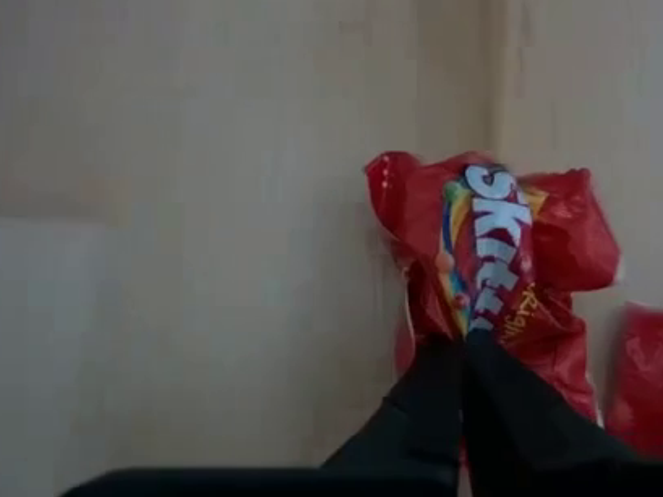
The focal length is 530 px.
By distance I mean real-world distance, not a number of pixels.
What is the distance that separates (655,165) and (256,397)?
0.374 feet

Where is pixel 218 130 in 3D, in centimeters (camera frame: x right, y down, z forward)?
(-2.6, -2.8, 12.8)

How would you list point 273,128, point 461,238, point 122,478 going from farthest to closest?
point 273,128 → point 461,238 → point 122,478

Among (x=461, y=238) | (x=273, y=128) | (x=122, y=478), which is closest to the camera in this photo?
(x=122, y=478)

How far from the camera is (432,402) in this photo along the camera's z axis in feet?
0.234

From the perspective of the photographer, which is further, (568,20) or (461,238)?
(568,20)

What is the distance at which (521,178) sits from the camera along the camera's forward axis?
0.370 feet

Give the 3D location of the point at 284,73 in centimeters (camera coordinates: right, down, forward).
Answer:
(-1.1, -4.3, 13.2)

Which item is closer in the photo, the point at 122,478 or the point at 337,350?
the point at 122,478

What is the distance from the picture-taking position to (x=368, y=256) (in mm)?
121

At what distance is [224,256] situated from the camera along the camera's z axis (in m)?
0.121

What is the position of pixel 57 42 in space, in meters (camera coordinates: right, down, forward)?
(-0.063, -0.048, 0.132)

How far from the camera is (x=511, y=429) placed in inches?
2.50

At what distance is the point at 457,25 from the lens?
136mm

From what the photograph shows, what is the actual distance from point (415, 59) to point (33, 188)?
0.094 meters

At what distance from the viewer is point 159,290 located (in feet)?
0.390

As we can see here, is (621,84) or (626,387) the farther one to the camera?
(621,84)

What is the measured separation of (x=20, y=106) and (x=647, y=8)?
0.533 ft

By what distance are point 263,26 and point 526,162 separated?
0.074 m

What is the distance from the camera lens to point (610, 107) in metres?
0.131

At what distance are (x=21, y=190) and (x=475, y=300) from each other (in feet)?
0.331

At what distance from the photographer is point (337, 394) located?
0.114 m

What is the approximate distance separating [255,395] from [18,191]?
0.069m
